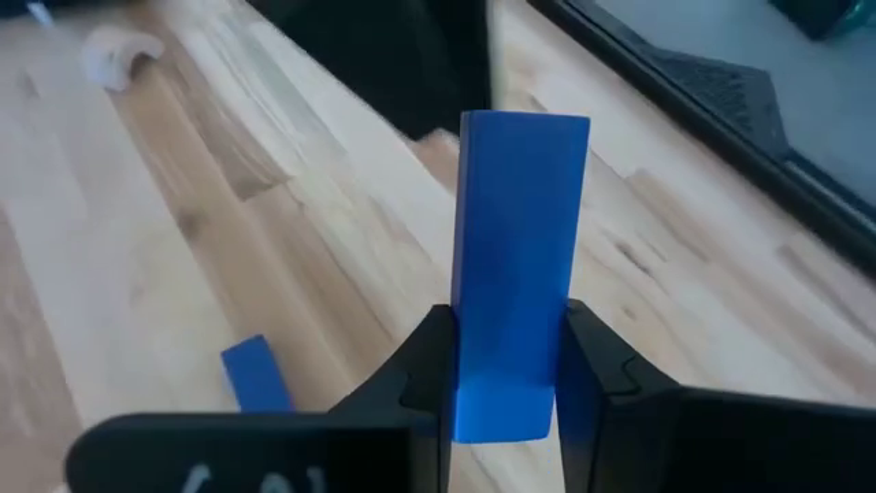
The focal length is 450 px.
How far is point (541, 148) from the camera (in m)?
0.09
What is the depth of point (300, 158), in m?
0.35
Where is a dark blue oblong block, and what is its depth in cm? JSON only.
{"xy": [522, 148], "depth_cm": 8.7}
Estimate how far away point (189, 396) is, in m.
0.25
